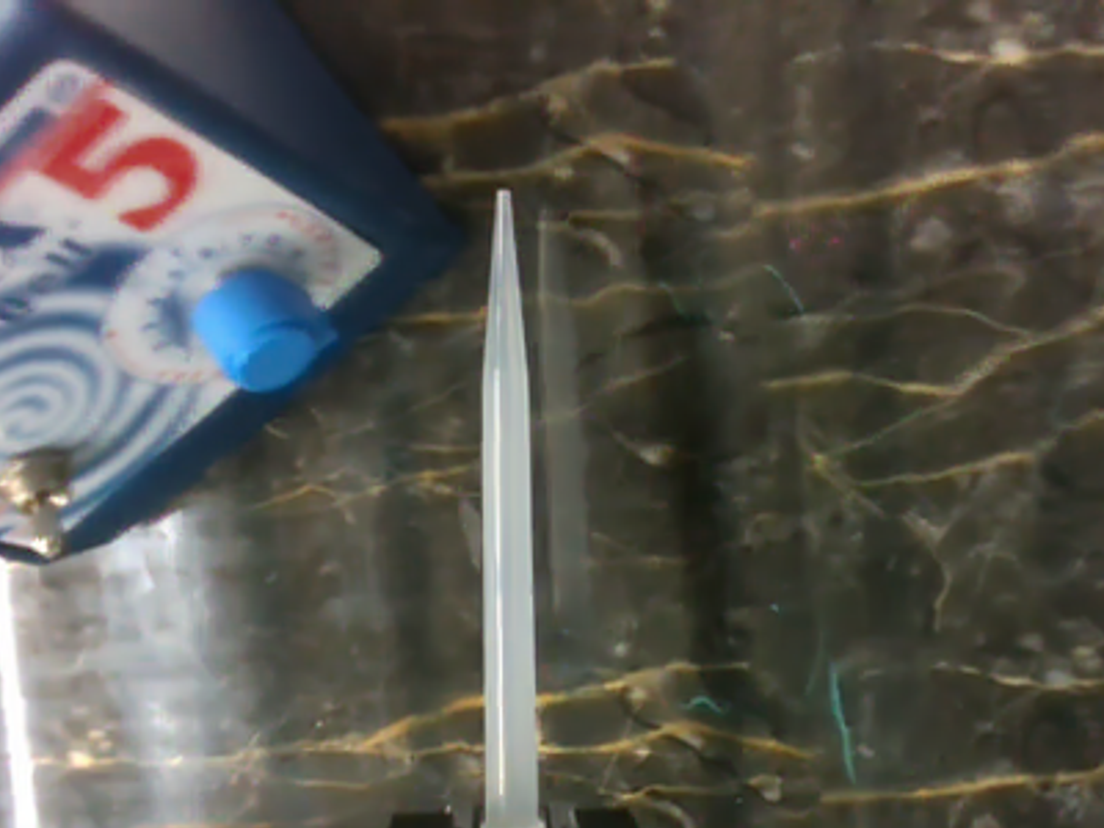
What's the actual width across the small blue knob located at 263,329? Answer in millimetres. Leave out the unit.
22

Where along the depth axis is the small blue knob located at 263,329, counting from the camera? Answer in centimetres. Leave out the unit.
23.4

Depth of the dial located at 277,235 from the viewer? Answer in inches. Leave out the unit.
9.4

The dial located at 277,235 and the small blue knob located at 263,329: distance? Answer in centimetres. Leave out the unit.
2.0

